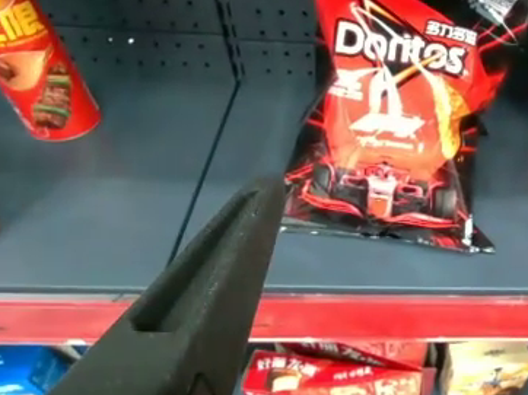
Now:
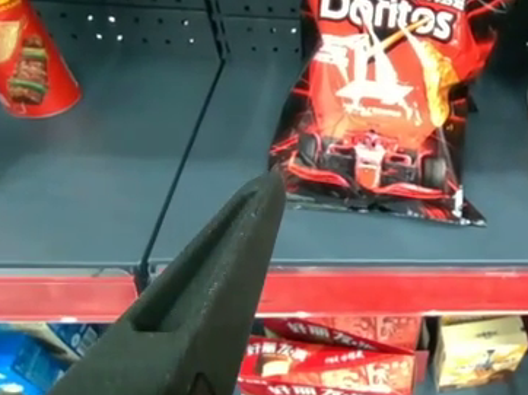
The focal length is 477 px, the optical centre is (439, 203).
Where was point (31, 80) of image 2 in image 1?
[54, 106]
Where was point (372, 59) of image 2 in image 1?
[385, 92]
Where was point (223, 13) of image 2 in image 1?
[239, 37]
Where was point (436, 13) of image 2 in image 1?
[449, 49]
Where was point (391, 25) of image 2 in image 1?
[404, 60]
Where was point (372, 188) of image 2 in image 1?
[384, 217]
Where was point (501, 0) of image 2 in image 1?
[512, 34]
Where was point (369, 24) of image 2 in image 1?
[383, 59]
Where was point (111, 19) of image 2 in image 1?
[130, 41]
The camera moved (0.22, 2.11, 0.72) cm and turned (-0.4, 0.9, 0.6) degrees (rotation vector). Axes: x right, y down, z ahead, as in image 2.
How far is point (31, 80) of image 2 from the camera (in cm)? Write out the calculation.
Same point in image 1: (54, 106)
Lens distortion: too large to triangulate
Estimated depth: about 42.9 cm
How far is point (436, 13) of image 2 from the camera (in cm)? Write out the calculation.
Same point in image 1: (449, 49)
Lens distortion: small
Without the rotation = (449, 49) rotated by (0.4, -0.9, -0.6) degrees = (440, 45)
Parallax in y = 45 - 13 = 32 px
Pixels from centre = 45 - 203 = -158 px
Depth = (focal length * move down - pixels from centre * move ahead) / parallax = (477 * 2.11 - (-158) * 0.72) / 32 = (1006.47 - (-113.76)) / 32 = 1120.23 / 32 = 35.0 cm
